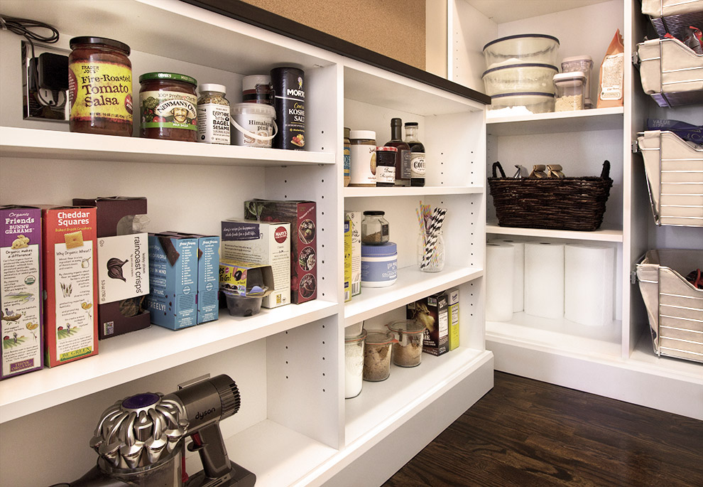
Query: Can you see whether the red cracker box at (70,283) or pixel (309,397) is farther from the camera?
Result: pixel (309,397)
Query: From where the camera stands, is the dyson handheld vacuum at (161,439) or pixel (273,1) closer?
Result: the dyson handheld vacuum at (161,439)
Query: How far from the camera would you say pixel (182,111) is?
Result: 1001 mm
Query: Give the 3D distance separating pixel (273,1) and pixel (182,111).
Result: 465 mm
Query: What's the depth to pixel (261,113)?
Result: 1128 mm
